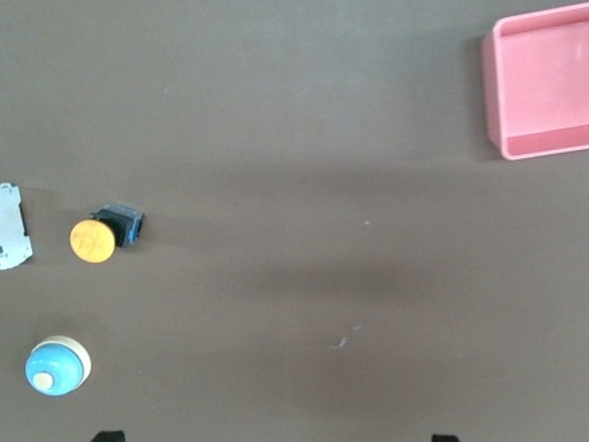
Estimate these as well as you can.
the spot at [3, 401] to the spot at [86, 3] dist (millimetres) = 449
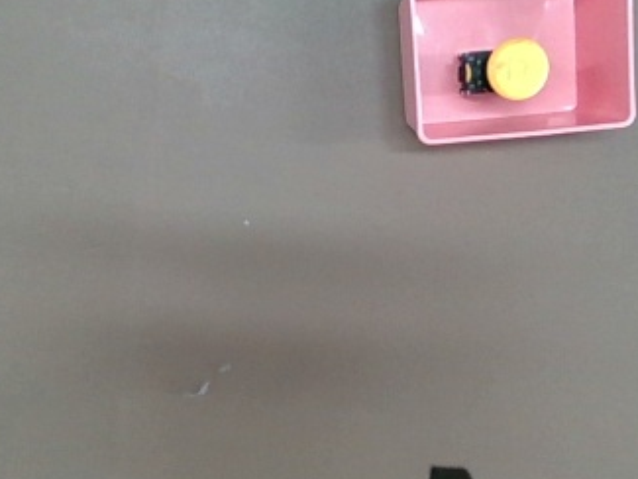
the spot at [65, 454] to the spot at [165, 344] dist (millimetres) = 119
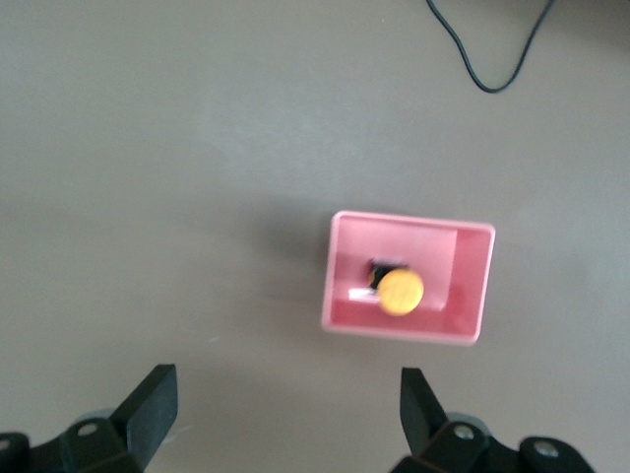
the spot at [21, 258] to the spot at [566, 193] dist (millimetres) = 591
